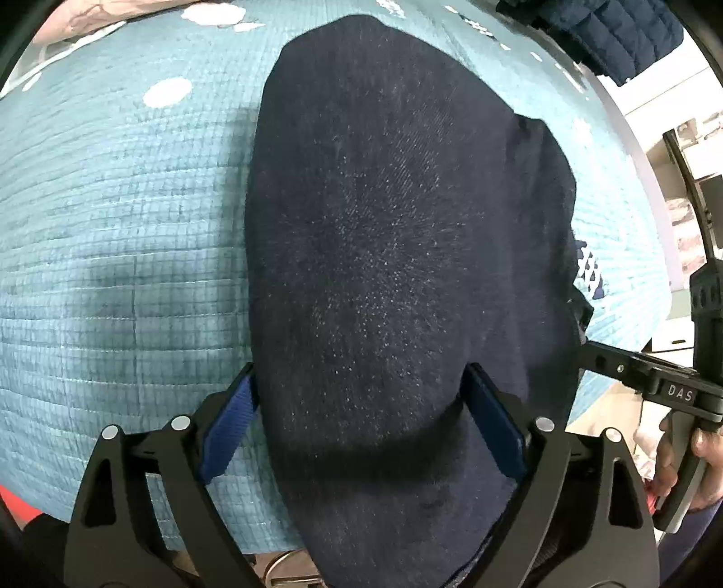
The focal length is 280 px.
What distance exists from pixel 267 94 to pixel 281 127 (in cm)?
2.6

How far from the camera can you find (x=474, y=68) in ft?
0.821

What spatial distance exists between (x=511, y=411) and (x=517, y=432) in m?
0.011

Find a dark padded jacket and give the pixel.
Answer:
(623, 32)

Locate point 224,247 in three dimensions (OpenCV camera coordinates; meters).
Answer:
(-0.073, -0.023, 0.142)

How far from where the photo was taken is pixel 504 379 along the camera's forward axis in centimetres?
14.3

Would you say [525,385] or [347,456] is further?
[525,385]

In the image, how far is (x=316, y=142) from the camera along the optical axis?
10.7 cm

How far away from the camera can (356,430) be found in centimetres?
10.1

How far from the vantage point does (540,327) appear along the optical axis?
6.61 inches

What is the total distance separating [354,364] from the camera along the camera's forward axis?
4.00 inches

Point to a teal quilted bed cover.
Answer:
(113,225)

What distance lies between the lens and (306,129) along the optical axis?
0.107 m

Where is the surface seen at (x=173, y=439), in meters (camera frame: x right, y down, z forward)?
(-0.055, 0.045, 0.061)

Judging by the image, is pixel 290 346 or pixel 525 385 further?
pixel 525 385

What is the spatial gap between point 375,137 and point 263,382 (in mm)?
113

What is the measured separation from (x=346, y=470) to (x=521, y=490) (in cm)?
7.2

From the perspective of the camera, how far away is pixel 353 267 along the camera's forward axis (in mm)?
106
